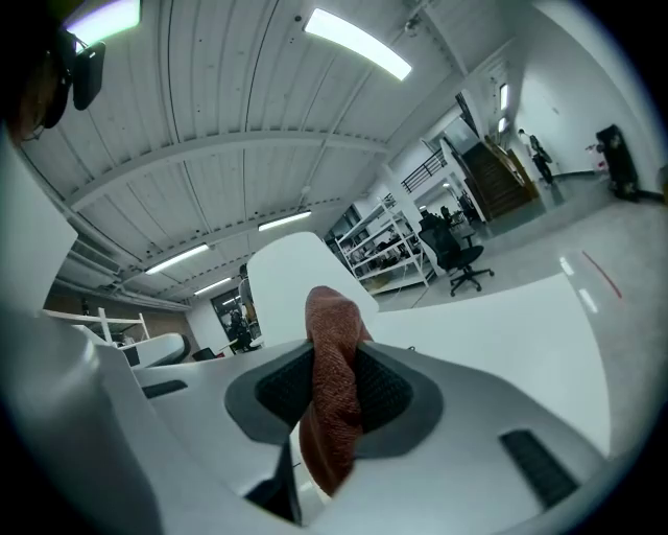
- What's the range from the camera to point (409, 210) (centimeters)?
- ~302.2 centimeters
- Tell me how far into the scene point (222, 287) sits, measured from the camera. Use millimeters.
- ~4486 millimeters
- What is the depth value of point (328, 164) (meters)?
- ~2.713 meters
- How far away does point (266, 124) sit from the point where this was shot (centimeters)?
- ~141.6 centimeters
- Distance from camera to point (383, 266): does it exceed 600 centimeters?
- no
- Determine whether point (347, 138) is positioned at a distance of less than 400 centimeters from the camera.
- yes
